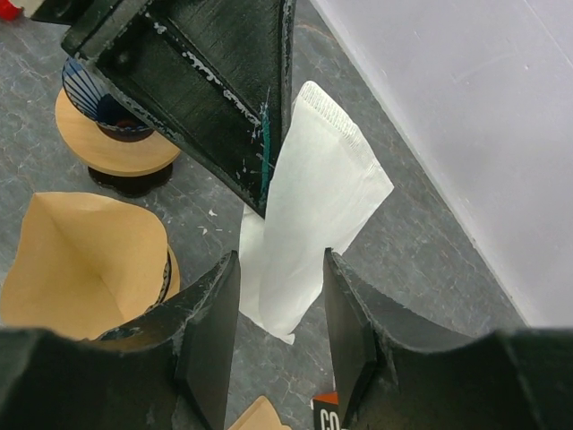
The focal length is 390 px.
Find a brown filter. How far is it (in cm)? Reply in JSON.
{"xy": [82, 282], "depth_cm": 28.6}
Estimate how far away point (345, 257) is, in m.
0.521
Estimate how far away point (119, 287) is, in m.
0.288
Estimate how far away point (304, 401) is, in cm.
43.8
